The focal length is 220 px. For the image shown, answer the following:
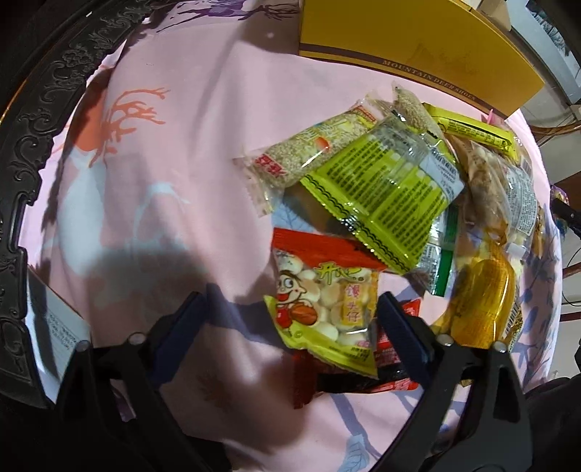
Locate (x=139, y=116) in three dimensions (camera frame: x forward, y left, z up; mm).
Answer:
(137, 127, 96)

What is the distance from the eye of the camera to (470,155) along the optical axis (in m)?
0.12

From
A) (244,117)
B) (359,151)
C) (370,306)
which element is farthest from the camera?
(244,117)

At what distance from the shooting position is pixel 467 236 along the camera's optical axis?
0.13 m

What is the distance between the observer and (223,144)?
0.492 ft

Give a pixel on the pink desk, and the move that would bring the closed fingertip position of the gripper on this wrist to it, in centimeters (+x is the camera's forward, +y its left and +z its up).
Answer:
(174, 153), offset (1.4, 8.7, 9.3)

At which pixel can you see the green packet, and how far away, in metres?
[381,196], 0.115 metres

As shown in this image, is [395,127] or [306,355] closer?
[306,355]

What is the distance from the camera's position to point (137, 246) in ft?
0.41

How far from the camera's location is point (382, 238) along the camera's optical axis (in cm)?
11.5

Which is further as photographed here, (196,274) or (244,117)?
(244,117)

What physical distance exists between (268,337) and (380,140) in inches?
5.52

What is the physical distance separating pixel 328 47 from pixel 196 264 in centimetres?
22.8

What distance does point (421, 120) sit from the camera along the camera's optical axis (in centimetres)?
14.1

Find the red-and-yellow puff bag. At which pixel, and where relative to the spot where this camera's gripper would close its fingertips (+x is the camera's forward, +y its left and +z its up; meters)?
[323,309], offset (-0.033, -0.015, -0.001)

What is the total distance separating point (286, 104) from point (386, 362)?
197 mm

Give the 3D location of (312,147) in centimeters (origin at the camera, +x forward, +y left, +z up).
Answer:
(13.0, -1.4, 5.1)

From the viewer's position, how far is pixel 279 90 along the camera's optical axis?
166mm

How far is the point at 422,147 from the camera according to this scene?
0.12 metres

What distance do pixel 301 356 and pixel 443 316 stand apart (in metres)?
0.11
